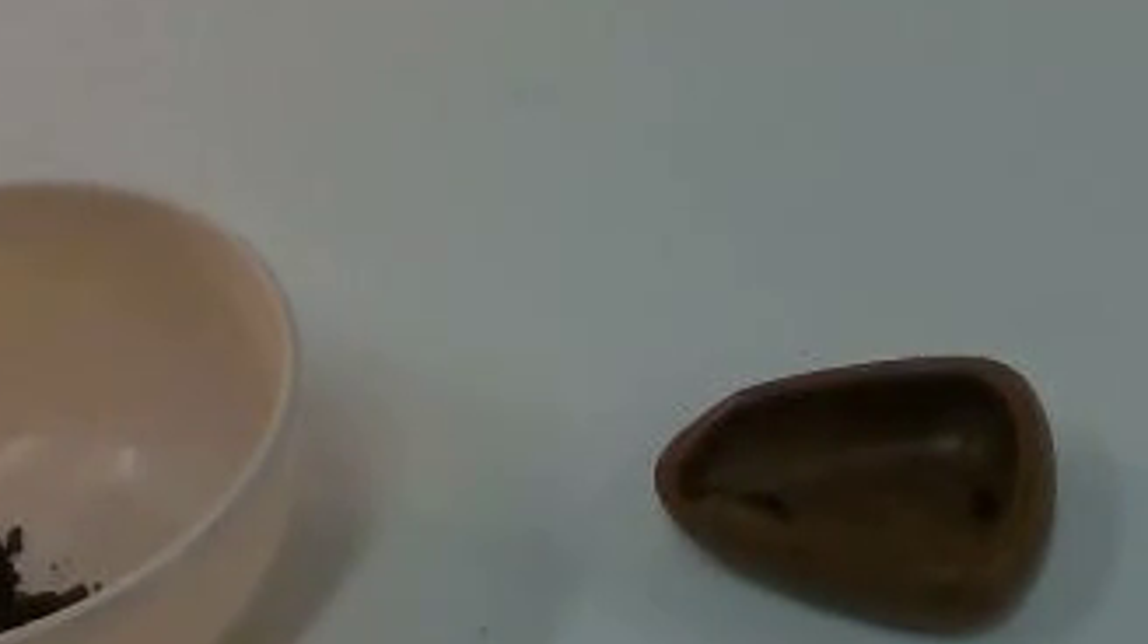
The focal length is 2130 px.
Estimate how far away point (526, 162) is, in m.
0.62
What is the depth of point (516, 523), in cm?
52.8
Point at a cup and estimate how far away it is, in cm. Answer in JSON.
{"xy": [869, 484], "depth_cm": 51.7}
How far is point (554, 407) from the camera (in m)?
0.55
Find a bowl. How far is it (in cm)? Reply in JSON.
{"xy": [1, 463], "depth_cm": 53.4}
